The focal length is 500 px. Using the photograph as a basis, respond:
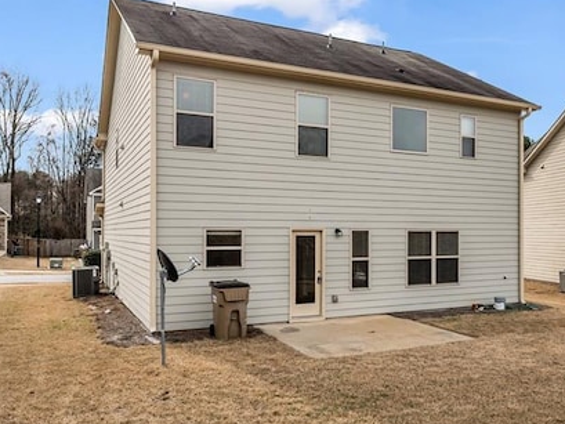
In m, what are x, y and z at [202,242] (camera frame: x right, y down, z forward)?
(-1.45, 0.56, 9.26)

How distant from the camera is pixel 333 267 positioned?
10.3m

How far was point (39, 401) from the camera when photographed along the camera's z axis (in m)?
5.48

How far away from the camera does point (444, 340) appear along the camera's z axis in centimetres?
836

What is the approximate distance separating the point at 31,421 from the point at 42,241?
3438cm

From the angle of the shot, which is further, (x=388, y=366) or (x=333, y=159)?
(x=333, y=159)

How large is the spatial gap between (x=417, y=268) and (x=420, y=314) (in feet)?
3.40

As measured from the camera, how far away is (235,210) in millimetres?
9524

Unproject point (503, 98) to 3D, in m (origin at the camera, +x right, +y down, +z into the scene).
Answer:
(5.33, -2.73, 11.87)

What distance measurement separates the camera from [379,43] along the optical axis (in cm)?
1491

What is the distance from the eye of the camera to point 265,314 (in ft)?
31.6

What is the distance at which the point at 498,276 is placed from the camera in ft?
39.8

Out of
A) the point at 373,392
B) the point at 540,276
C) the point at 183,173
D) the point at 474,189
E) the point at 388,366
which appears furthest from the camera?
the point at 540,276

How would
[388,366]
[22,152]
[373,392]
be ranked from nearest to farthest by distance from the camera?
[373,392], [388,366], [22,152]

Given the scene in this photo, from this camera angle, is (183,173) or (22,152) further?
(22,152)

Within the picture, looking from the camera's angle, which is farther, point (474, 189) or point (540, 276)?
point (540, 276)

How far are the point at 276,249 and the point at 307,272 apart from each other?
2.82 feet

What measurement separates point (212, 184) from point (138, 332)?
2.95 meters

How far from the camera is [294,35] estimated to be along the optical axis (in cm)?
1293

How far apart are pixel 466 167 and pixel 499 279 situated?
2953 mm

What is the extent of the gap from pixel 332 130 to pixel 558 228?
39.4 ft

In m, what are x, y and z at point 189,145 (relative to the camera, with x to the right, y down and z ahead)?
(-1.67, -1.20, 9.31)

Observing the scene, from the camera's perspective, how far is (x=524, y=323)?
9897mm
